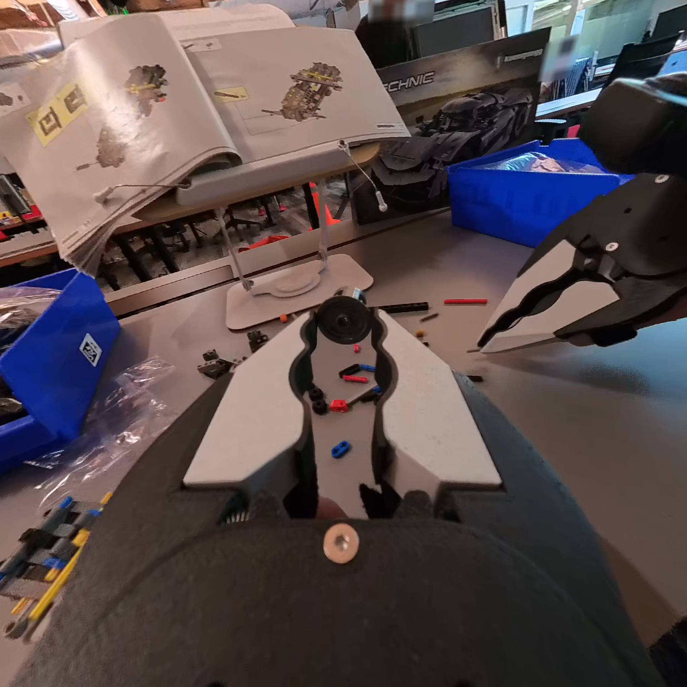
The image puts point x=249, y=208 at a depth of 484.1 cm.
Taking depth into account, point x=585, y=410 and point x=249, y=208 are 546.7 cm apart.
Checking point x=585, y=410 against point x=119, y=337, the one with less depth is point x=585, y=410.
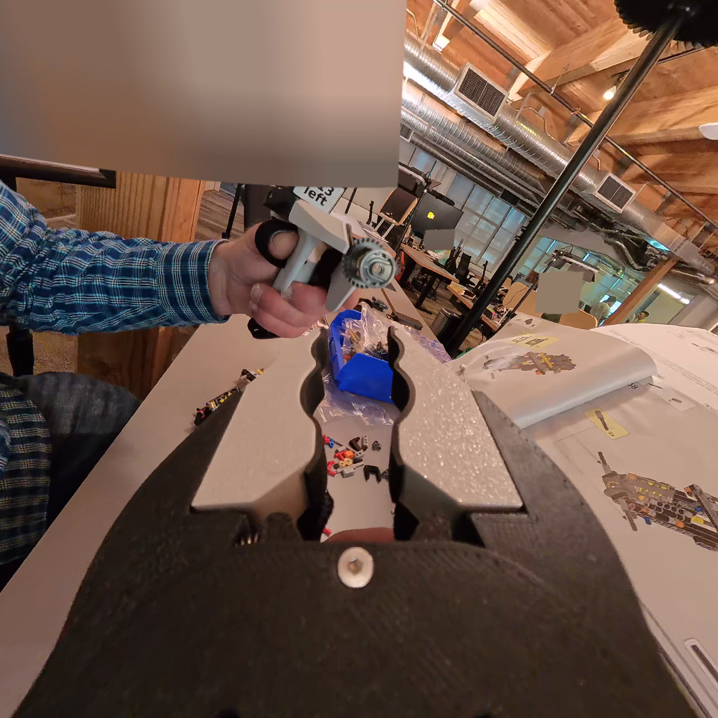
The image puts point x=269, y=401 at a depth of 8.8 cm.
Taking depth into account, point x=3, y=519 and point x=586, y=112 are 648.8 cm apart.
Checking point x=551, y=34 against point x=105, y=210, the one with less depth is point x=105, y=210.
